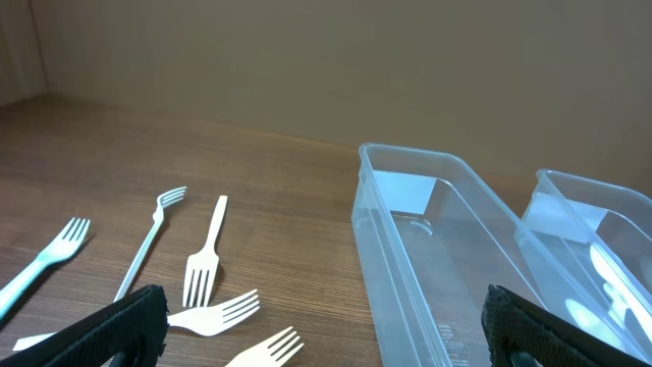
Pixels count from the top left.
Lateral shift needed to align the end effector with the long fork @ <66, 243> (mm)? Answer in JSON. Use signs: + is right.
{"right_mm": -246}

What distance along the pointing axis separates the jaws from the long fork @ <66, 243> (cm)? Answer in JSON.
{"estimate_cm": 18.2}

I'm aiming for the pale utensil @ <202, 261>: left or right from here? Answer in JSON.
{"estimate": "left"}

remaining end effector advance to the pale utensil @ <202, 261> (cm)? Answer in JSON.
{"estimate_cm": 18.0}

